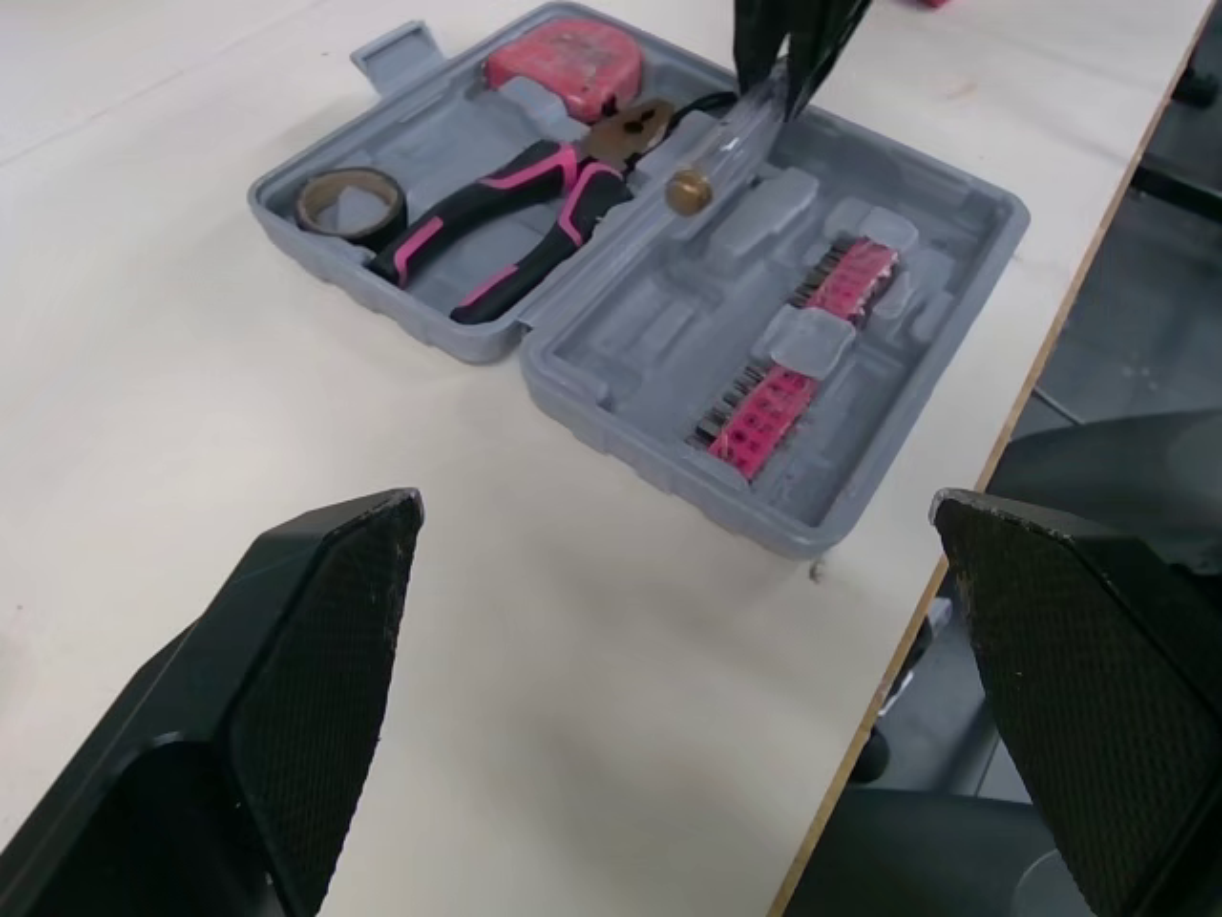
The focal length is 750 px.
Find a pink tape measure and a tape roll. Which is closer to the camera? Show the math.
Pink tape measure: pixel (560, 56), depth ≈ 34.4 cm
Tape roll: pixel (358, 197), depth ≈ 29.9 cm
Compare the depths: 29.9 < 34.4
Answer: tape roll
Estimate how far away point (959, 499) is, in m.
0.102
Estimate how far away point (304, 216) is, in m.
0.285
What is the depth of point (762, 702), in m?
0.209
